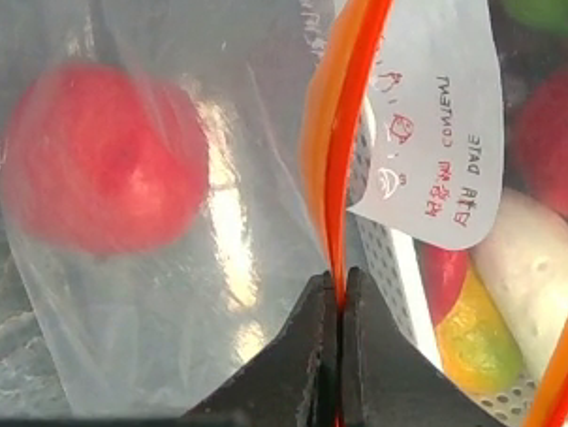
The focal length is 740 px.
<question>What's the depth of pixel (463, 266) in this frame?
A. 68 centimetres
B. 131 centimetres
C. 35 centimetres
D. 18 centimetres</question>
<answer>C.</answer>
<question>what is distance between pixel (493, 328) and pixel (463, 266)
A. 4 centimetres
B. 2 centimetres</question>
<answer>A.</answer>
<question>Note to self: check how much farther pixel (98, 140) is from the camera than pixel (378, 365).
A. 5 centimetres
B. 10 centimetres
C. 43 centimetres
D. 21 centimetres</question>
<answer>D.</answer>
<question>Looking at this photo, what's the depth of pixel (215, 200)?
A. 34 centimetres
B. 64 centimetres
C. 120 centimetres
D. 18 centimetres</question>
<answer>A.</answer>
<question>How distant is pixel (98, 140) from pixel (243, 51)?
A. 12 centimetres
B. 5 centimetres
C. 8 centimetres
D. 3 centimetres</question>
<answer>C.</answer>
